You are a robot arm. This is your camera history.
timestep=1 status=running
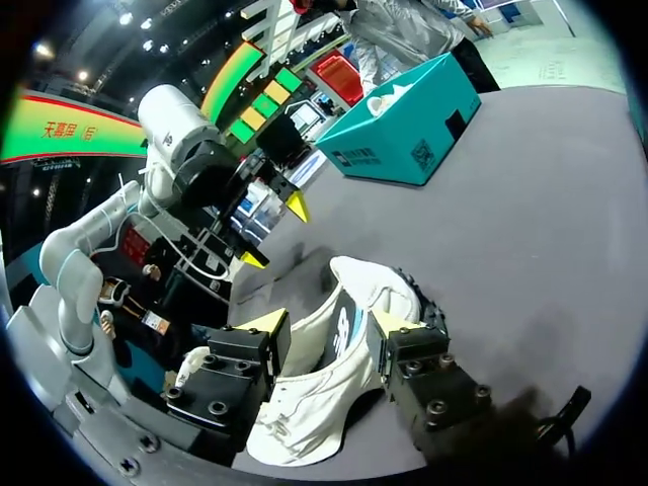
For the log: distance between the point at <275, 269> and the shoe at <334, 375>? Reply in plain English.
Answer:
Between the point at <275, 269> and the shoe at <334, 375>, the distance is 48.4 cm.
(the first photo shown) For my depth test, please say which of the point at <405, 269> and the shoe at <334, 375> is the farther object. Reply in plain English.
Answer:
Looking at the point at <405, 269> and the shoe at <334, 375>, the one further back is the point at <405, 269>.
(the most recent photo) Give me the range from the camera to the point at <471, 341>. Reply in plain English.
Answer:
The z-distance from the camera to the point at <471, 341> is 14.3 cm.
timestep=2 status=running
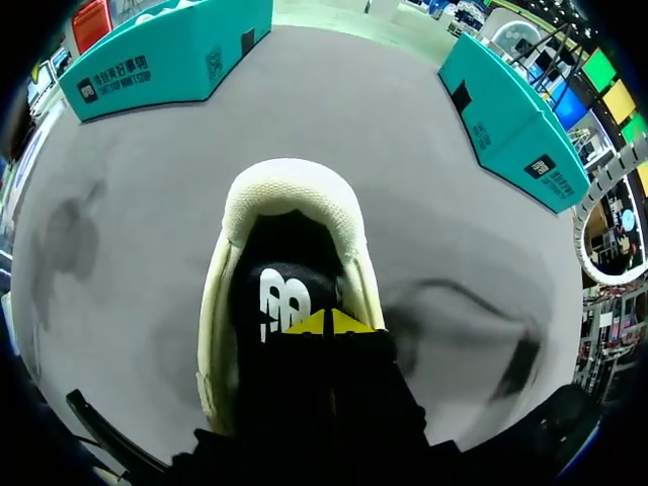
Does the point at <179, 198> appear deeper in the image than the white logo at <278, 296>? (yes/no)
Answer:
Yes.
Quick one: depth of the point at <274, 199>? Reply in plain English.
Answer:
The point at <274, 199> has a depth from the camera of 7.1 cm.
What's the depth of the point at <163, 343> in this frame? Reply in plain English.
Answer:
The point at <163, 343> is at a depth of 12.4 cm.
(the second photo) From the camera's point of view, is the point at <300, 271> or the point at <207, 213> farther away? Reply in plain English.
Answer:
Looking at the point at <207, 213> and the point at <300, 271>, the one further back is the point at <207, 213>.
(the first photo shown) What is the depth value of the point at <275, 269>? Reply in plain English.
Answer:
From the look of it, the point at <275, 269> is 59.0 cm from the camera.
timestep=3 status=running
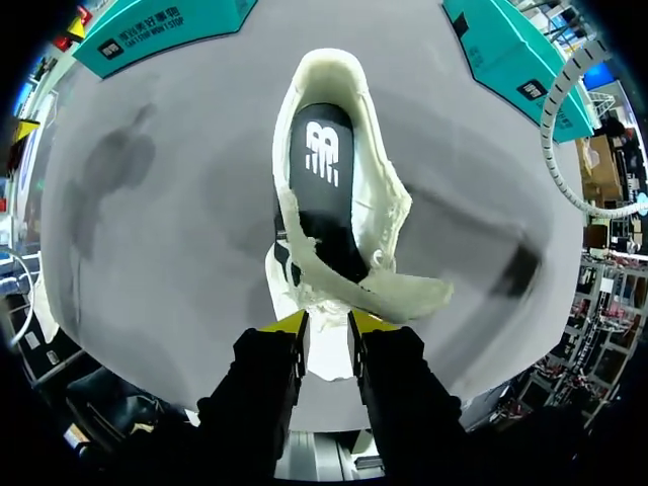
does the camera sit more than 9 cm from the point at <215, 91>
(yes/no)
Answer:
Yes.
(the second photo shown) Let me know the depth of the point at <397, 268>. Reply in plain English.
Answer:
From the lens, the point at <397, 268> is about 18.4 cm away.
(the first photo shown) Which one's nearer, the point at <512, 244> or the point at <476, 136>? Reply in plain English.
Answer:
Looking at the point at <512, 244> and the point at <476, 136>, the camera sits closer to the point at <512, 244>.
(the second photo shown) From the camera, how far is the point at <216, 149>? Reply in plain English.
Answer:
The point at <216, 149> sits 18.8 cm from the camera.
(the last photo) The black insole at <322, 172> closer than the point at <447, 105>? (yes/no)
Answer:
Yes.
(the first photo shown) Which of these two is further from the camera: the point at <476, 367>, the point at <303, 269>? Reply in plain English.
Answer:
When the point at <476, 367> and the point at <303, 269> are compared by camera distance, the farther is the point at <303, 269>.
